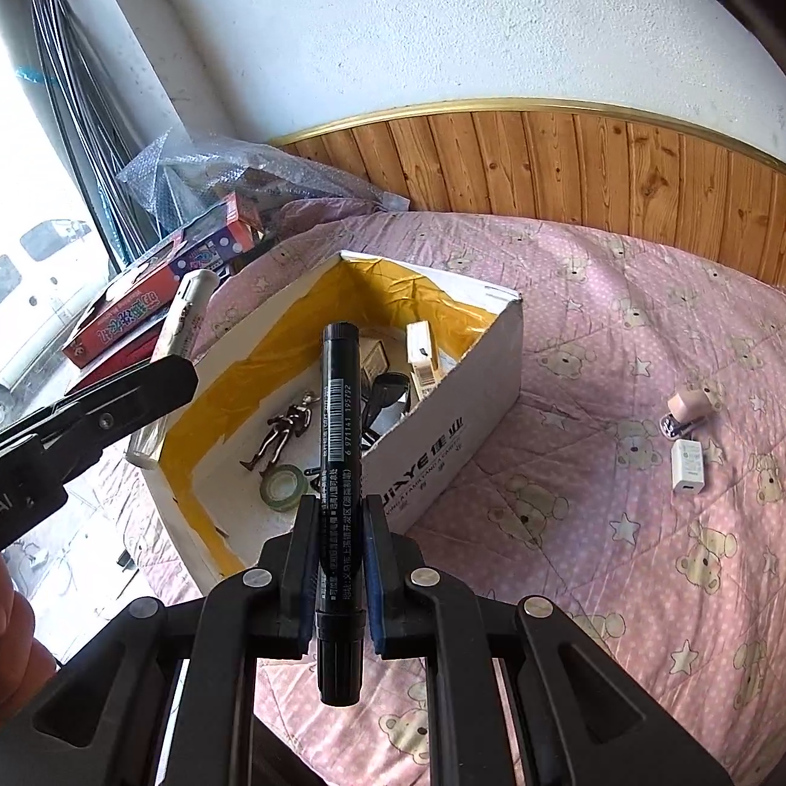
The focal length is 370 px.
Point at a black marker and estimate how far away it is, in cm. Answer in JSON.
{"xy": [337, 436], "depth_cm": 12.2}
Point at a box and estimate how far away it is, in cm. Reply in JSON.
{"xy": [466, 448], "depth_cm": 29.5}
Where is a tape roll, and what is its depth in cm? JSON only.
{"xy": [286, 487], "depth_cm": 36.1}
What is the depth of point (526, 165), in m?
0.485
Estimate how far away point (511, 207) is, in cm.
57.3
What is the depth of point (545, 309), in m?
0.404
